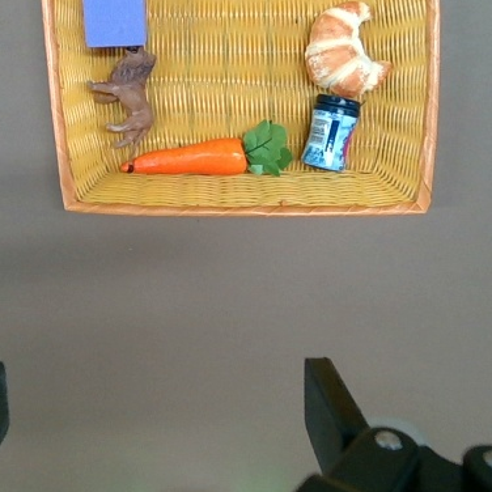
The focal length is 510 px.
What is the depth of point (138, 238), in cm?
61.3
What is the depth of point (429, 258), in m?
0.604
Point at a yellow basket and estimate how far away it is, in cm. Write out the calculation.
Pixel: (64, 63)
Edges: (49, 74), (439, 70)
Size in pixels = √((439 - 49)² + (74 - 70)²) = 390 px
Physical size ≈ 39.4 cm
Distance from the camera = focal length · physical size / size in pixels = 510 · 39.4 / 390 = 51.5 cm
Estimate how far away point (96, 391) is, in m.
0.651
